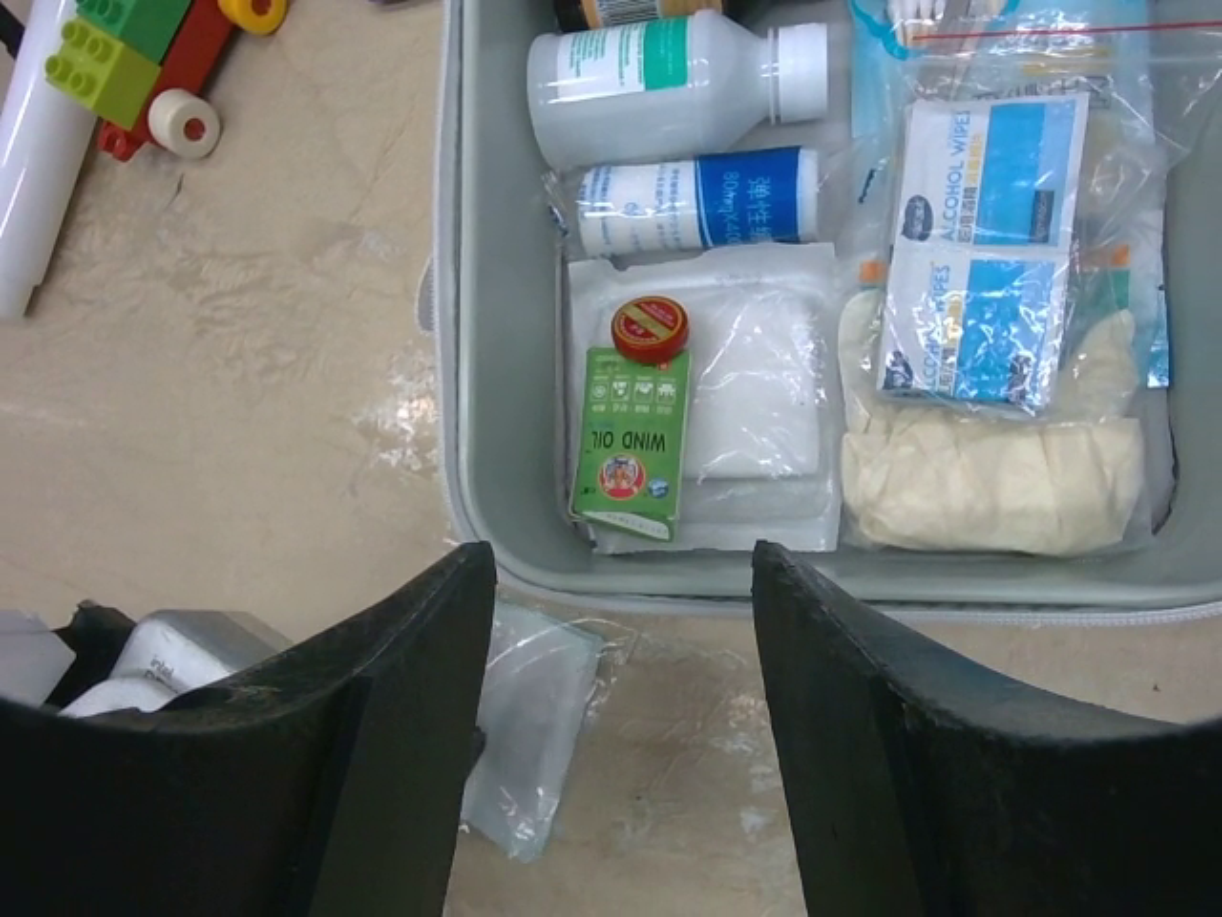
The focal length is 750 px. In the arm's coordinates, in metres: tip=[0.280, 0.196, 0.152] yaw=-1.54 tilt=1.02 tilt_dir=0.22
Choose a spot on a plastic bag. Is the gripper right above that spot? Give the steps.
Plastic bag: pixel (766, 392)
Going straight down, the gripper lands at: (713, 560)
Error right in the image ≈ 0.018 m
Error up in the image ≈ 0.055 m
Image right, in the arm's axes = (cos(yaw), sin(yaw)) = (cos(-1.54), sin(-1.54)) = (0.031, -1.000)
Image up, in the arm's axes = (-sin(yaw), cos(yaw)) = (1.000, 0.031)
Move = error right × image right + error up × image up = 0.018 × (0.031, -1.000) + 0.055 × (1.000, 0.031) = (0.056, -0.016) m
Goal = tip + move = (0.280, 0.196) + (0.056, -0.016) = (0.336, 0.180) m
Length of the move = √(0.056² + (-0.016)²) = 0.058 m
Lined up (within 0.02 m)? 0.058 ≥ 0.02, so no
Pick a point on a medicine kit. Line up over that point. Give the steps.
Medicine kit: pixel (927, 237)
Going straight down, the gripper lands at: (713, 560)
Error right in the image ≈ 0.069 m
Error up in the image ≈ 0.100 m
Image right, in the arm's axes = (cos(yaw), sin(yaw)) = (cos(-1.54), sin(-1.54)) = (0.031, -1.000)
Image up, in the arm's axes = (-sin(yaw), cos(yaw)) = (1.000, 0.031)
Move = error right × image right + error up × image up = 0.069 × (0.031, -1.000) + 0.100 × (1.000, 0.031) = (0.102, -0.066) m
Goal = tip + move = (0.280, 0.196) + (0.102, -0.066) = (0.382, 0.130) m
Length of the move = √(0.102² + (-0.066)²) = 0.121 m
Lined up before the move (within 0.02 m)? 0.121 ≥ 0.02, so no
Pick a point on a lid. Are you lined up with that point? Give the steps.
Lid: pixel (652, 323)
Going straight down, the gripper lands at: (713, 560)
Error right in the image ≈ -0.018 m
Error up in the image ≈ 0.078 m
Image right, in the arm's axes = (cos(yaw), sin(yaw)) = (cos(-1.54), sin(-1.54)) = (0.031, -1.000)
Image up, in the arm's axes = (-sin(yaw), cos(yaw)) = (1.000, 0.031)
Move = error right × image right + error up × image up = -0.018 × (0.031, -1.000) + 0.078 × (1.000, 0.031) = (0.077, 0.020) m
Goal = tip + move = (0.280, 0.196) + (0.077, 0.020) = (0.357, 0.216) m
Length of the move = √(0.077² + 0.020²) = 0.080 m
Lined up (within 0.02 m)? 0.080 ≥ 0.02, so no
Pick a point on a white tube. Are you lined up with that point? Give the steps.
White tube: pixel (44, 125)
Going straight down, the gripper lands at: (713, 560)
Error right in the image ≈ -0.305 m
Error up in the image ≈ 0.198 m
Image right, in the arm's axes = (cos(yaw), sin(yaw)) = (cos(-1.54), sin(-1.54)) = (0.031, -1.000)
Image up, in the arm's axes = (-sin(yaw), cos(yaw)) = (1.000, 0.031)
Move = error right × image right + error up × image up = -0.305 × (0.031, -1.000) + 0.198 × (1.000, 0.031) = (0.189, 0.311) m
Goal = tip + move = (0.280, 0.196) + (0.189, 0.311) = (0.469, 0.507) m
Length of the move = √(0.189² + 0.311²) = 0.364 m
Lined up (within 0.02 m)? 0.364 ≥ 0.02, so no
